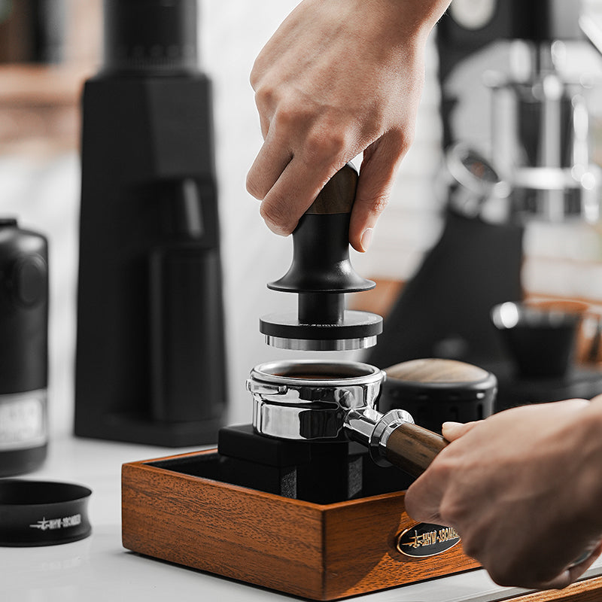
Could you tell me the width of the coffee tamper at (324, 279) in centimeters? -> Around 5.5 cm, I'd say.
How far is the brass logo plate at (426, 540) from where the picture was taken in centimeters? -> It's about 94.0 cm away.
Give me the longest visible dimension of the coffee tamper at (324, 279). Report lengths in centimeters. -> About 9.8 cm.
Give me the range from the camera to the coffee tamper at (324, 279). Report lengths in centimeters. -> Estimated at 95.5 cm.
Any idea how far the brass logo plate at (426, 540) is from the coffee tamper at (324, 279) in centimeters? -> approx 14.4 cm
